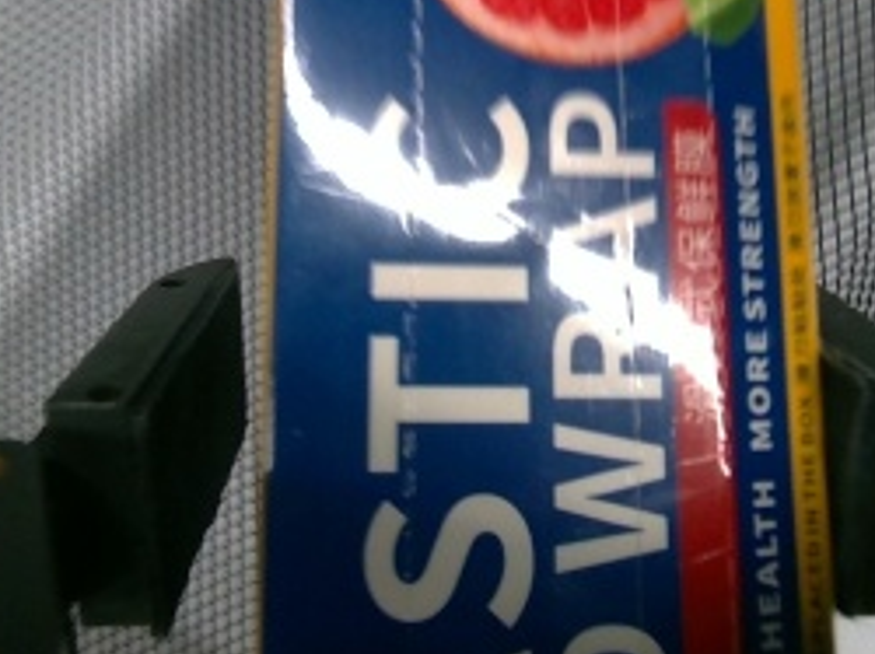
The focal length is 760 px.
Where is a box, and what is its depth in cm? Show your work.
Location: (547, 505)
Edge pixels: (274, 255), (810, 255)
Size in pixels = 810 - 274 = 536 px
Actual size ≈ 5.0 cm
Depth = focal length · actual size / size in pixels = 760 · 5.0 / 536 = 7.1 cm
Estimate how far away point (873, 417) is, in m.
0.070
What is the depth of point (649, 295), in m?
0.070
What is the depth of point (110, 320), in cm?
18.8
